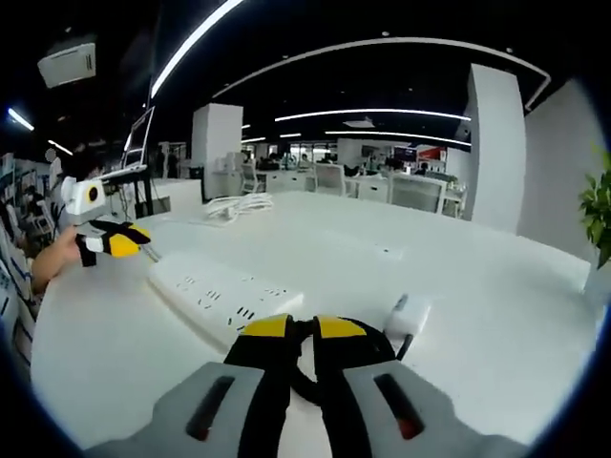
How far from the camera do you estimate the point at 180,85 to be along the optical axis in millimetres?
2854

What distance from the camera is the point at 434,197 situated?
123.9 cm

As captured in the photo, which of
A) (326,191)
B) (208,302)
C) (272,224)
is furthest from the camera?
(326,191)

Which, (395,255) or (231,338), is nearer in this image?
(231,338)

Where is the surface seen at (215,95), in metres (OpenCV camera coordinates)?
(-2.100, -3.148, 3.688)

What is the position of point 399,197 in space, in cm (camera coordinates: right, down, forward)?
(73.0, -23.2, 140.6)

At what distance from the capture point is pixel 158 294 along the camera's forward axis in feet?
0.685

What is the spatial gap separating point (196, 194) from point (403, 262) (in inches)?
87.44

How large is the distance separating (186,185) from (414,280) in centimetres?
224.2

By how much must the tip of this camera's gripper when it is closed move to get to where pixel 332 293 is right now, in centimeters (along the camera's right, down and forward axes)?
(2.6, 2.9, 12.4)

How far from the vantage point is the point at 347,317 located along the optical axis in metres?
0.207

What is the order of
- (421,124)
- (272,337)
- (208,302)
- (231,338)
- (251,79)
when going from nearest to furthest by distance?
(272,337)
(231,338)
(208,302)
(251,79)
(421,124)

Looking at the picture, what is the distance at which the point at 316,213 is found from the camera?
665 millimetres

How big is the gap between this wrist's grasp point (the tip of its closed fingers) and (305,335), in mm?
70

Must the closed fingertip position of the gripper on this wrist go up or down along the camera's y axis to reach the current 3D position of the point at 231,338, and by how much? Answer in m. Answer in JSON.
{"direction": "down", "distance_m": 0.038}

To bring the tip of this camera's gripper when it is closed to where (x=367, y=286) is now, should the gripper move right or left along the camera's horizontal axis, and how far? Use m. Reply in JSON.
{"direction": "right", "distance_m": 0.078}

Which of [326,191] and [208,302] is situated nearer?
[208,302]

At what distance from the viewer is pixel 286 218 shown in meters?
0.598

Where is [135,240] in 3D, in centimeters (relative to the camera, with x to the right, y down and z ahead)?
(-26.3, 2.0, 23.2)

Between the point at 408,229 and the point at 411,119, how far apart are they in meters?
5.096

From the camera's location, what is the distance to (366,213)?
0.708 meters

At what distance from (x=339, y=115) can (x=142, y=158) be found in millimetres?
5151

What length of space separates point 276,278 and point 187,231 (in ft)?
1.019

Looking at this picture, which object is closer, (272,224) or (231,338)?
(231,338)

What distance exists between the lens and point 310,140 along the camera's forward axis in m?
5.073

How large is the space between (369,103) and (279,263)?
187.14 inches

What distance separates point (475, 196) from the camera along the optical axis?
179.3cm
